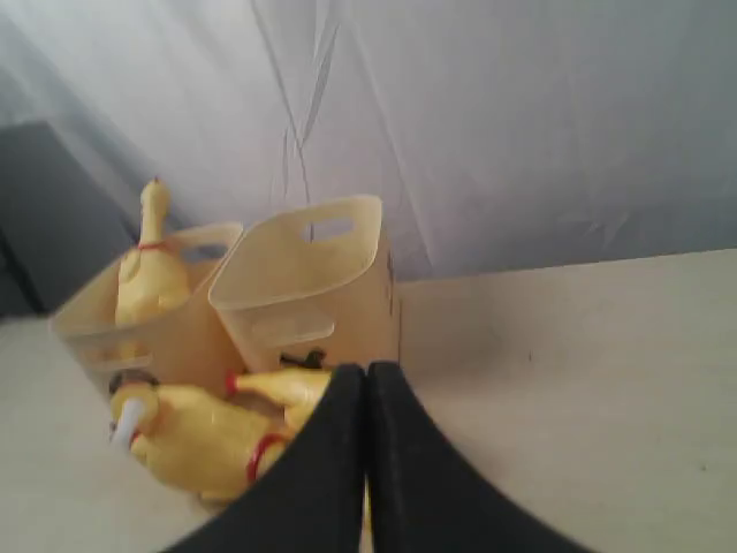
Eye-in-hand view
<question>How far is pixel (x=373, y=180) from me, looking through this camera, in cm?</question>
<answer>85.9</answer>
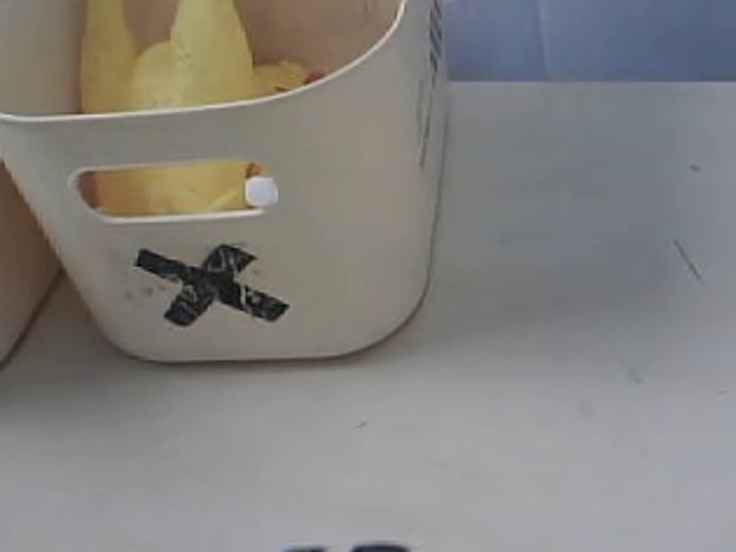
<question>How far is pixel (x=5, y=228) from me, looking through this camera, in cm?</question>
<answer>50.3</answer>
